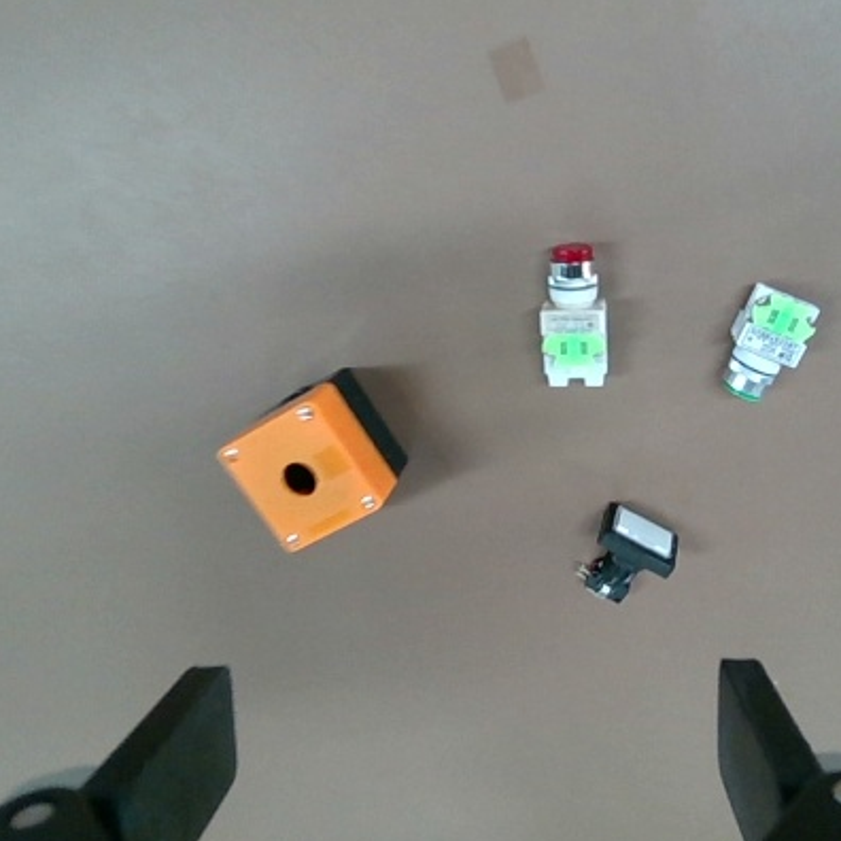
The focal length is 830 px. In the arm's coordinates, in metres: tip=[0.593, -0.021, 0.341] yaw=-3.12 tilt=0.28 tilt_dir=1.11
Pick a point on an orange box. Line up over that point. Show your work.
Orange box: at (321, 461)
Where the gripper would land: (587, 294)
Offset right in the picture ≈ -0.152 m
Offset up in the picture ≈ -0.091 m
Picture right, in the arm's axes = (cos(yaw), sin(yaw)) = (cos(-3.12), sin(-3.12)) = (-1.000, -0.022)
Picture up, in the arm's axes = (-sin(yaw), cos(yaw)) = (0.022, -1.000)
Move = offset right × picture right + offset up × picture up = -0.152 × (-1.000, -0.022) + (-0.091) × (0.022, -1.000) = (0.150, 0.094) m
Target = tip + move = (0.593, -0.021) + (0.150, 0.094) = (0.743, 0.073) m
Length of the move = √(0.150² + 0.094²) = 0.177 m
Lined up before the move (within 0.02 m)? 0.177 ≥ 0.02, so no
